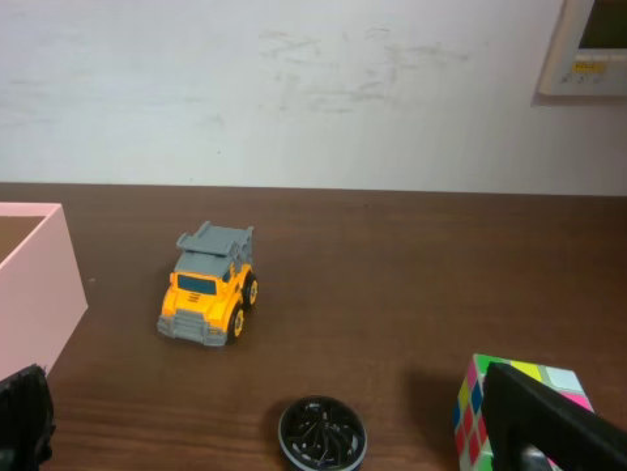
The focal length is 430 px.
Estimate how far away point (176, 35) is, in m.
0.542
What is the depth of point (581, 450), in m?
0.066
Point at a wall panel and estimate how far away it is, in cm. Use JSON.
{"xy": [611, 46], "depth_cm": 51.1}
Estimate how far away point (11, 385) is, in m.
0.081
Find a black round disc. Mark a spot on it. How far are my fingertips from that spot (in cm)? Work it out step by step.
Where the fingertips would meet: at (253, 390), depth ~ 9.5 cm
Black round disc: at (323, 436), depth ~ 24.4 cm
Forward = object depth - fingertip depth = 24.4 - 9.5 = 14.9 cm
Right of the fingertips ~ 4.0 cm
Down from the fingertips ~ 8.2 cm
Distance = sqrt(forward**2 + right**2 + down**2) = sqrt(14.9**2 + 4.0**2 + 8.2**2) = 17.5 cm
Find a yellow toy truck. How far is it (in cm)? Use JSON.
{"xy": [209, 297], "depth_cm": 32.5}
